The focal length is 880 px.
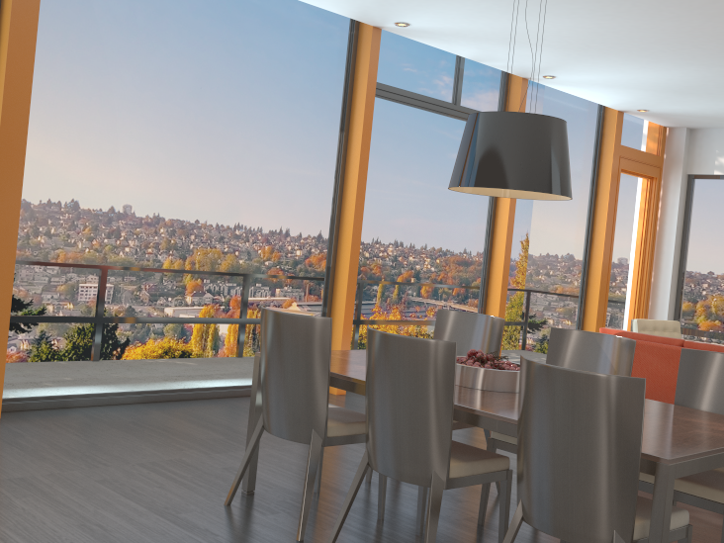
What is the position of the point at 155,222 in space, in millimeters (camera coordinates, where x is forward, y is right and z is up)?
(6280, -1493, 358)

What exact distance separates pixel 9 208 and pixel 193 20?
2.02 m

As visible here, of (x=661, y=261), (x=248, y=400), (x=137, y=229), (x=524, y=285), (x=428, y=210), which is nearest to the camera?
(x=137, y=229)

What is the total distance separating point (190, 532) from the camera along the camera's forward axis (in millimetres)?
3767

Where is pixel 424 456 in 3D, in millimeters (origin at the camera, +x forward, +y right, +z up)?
(3454, 243, -720)

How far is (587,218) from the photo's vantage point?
1047 cm

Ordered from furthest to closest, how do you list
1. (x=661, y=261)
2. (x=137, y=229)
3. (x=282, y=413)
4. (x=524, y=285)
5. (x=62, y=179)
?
(x=661, y=261) → (x=524, y=285) → (x=137, y=229) → (x=62, y=179) → (x=282, y=413)

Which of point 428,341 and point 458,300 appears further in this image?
point 458,300

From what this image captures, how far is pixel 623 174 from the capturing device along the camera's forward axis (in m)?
10.8

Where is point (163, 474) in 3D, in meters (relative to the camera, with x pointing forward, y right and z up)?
(4.59, -1.04, -1.06)

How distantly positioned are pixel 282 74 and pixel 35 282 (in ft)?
8.51

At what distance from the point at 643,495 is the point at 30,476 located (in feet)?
11.3

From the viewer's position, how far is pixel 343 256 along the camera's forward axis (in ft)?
24.6

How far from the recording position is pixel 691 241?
1127cm

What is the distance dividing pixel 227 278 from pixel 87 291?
119cm

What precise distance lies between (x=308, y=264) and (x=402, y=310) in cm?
130

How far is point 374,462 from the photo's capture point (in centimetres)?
363

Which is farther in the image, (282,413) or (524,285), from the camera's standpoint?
(524,285)

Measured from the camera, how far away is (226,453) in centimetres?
515

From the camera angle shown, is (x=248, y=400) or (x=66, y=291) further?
(x=248, y=400)

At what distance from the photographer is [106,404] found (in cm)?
610

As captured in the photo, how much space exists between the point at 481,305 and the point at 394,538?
5.32 m

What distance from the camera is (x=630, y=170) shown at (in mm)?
10721
